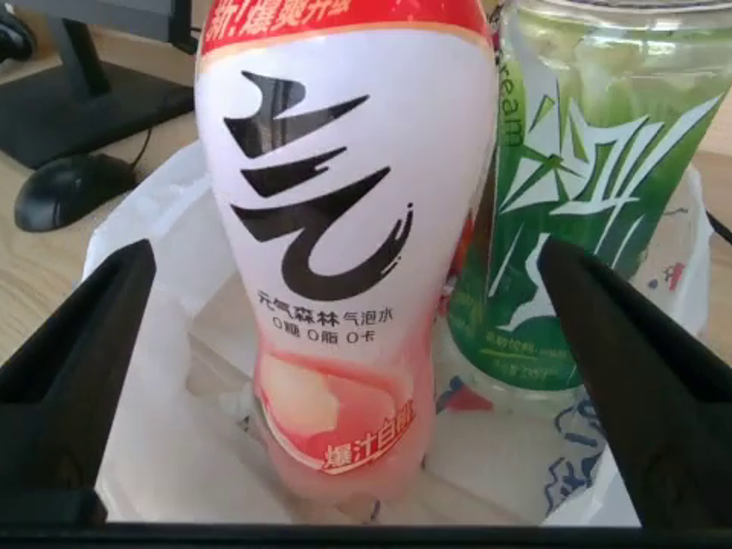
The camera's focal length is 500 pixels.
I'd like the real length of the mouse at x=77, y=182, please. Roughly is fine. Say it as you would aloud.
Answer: eight centimetres
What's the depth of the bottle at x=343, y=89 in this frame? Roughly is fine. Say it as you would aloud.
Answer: eight centimetres
